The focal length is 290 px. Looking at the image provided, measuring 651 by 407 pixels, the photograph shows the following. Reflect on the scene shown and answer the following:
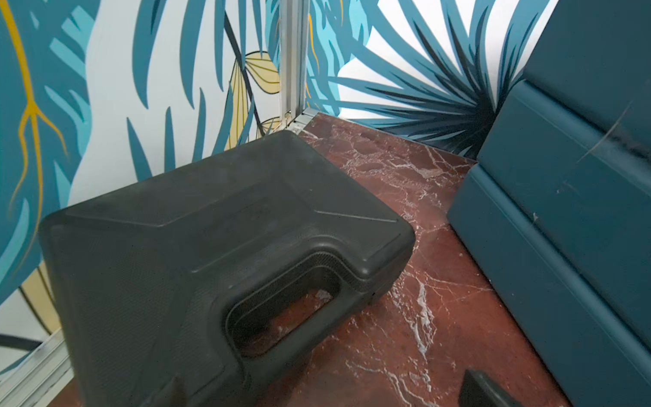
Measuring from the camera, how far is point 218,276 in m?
0.187

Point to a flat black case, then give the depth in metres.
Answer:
[199, 253], 0.199 metres

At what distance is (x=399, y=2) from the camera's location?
400mm

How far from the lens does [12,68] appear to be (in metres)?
0.185

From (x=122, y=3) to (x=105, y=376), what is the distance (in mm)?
252

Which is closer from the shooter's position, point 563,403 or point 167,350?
point 167,350

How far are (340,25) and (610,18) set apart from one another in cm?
33.8

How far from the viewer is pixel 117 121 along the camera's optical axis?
257 mm

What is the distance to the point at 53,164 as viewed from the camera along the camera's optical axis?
0.722ft

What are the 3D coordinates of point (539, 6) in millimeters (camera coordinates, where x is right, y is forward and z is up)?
(247, 350, 212)

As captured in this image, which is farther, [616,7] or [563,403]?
[563,403]

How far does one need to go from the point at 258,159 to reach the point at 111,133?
0.127m

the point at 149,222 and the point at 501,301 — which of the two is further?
the point at 501,301

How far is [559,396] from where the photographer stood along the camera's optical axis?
0.717 ft

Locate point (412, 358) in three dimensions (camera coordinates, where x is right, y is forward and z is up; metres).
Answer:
(0.069, 0.228, -0.117)

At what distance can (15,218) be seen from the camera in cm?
20.6

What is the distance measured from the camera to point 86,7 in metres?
0.213

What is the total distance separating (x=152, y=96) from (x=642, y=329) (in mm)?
405
